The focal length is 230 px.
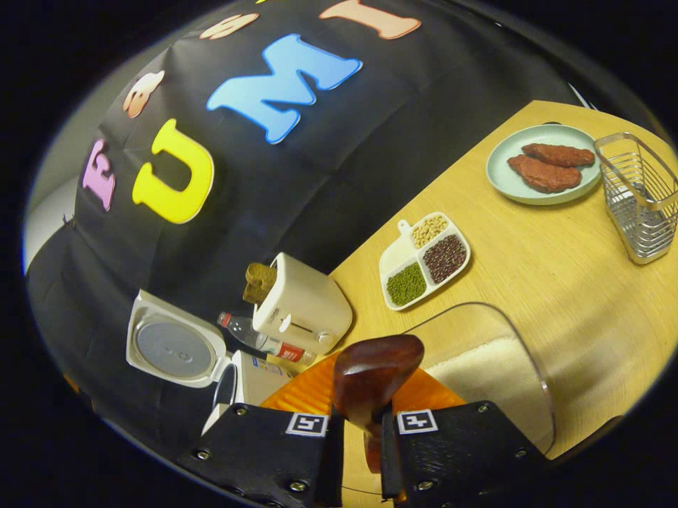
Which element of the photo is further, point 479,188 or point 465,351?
point 479,188

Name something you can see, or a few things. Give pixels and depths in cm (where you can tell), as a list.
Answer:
- divided grain dish (424, 259): 33.3 cm
- wire chopstick holder (640, 196)
- rice cooker (188, 353): 38.4 cm
- clear rice container (506, 360)
- wooden spoon (369, 377): 6.7 cm

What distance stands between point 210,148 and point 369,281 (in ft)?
1.860

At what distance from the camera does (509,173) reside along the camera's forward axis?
270mm

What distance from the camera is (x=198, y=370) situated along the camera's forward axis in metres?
0.421

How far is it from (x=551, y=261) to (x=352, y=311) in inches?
13.95

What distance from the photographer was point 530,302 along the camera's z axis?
0.552 feet

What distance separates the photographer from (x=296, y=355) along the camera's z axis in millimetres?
425

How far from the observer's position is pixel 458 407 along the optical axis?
0.200ft

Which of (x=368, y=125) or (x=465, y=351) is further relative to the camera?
(x=368, y=125)

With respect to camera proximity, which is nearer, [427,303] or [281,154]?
[427,303]

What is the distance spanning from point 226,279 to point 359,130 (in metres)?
0.650

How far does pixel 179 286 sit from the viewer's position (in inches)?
27.47

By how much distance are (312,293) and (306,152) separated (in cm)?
38.1

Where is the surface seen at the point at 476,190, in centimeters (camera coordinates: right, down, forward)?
(24.4, -13.3, 34.1)

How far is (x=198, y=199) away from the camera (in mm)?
549

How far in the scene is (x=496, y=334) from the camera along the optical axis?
179 mm

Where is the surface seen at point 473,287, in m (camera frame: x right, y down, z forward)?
(0.166, 0.047, 0.244)
